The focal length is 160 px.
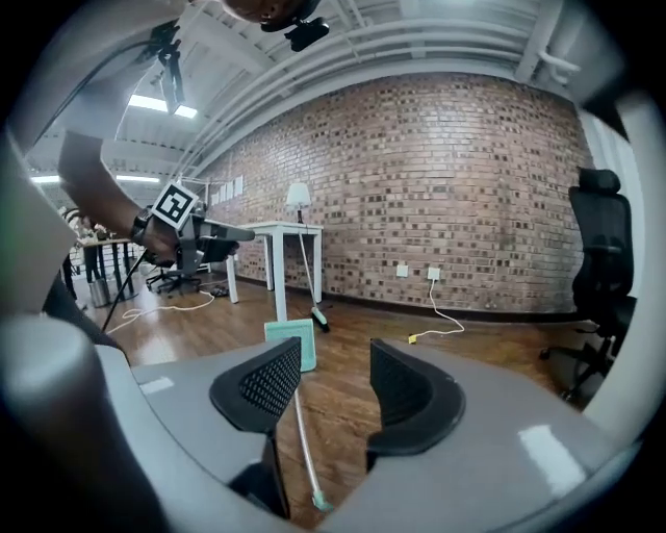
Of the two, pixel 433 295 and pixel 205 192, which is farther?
pixel 205 192

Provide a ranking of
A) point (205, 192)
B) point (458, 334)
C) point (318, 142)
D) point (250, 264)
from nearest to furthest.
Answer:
point (458, 334), point (318, 142), point (250, 264), point (205, 192)

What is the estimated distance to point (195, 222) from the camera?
0.219 meters

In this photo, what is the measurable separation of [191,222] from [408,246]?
1.314m

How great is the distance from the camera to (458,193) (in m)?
0.968

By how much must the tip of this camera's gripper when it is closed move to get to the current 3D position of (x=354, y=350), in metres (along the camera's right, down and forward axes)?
(0.132, 0.450, 0.747)

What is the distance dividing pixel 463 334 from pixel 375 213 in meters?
1.172

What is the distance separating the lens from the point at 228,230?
26.2 centimetres

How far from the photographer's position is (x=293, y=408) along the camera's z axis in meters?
0.488

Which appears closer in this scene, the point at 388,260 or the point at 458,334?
the point at 458,334

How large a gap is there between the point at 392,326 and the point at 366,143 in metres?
1.588

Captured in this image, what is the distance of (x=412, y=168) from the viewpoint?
1.090 meters

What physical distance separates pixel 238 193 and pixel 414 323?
2.806 m

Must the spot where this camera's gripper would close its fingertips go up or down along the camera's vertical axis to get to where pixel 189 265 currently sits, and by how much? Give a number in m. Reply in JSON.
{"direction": "up", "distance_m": 0.051}

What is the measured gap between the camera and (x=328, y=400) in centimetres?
52.4

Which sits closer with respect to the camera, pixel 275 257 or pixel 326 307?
pixel 275 257

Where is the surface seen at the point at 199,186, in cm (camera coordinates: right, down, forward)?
(-290.4, -169.1, 259.3)

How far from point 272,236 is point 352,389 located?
1.716 meters

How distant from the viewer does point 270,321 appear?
116.4 cm

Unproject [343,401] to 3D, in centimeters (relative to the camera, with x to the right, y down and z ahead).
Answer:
(4.4, 55.2, 51.7)

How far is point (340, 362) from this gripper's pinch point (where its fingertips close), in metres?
0.795

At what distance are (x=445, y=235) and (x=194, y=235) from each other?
141.2 centimetres

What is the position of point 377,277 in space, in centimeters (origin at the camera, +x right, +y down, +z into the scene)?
(38.9, 11.3, 135.5)

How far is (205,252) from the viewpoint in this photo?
0.859 ft

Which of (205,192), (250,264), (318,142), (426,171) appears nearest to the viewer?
(426,171)

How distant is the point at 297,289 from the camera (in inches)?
70.13

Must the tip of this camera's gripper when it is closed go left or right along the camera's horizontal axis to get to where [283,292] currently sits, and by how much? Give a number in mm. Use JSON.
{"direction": "left", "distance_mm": 353}
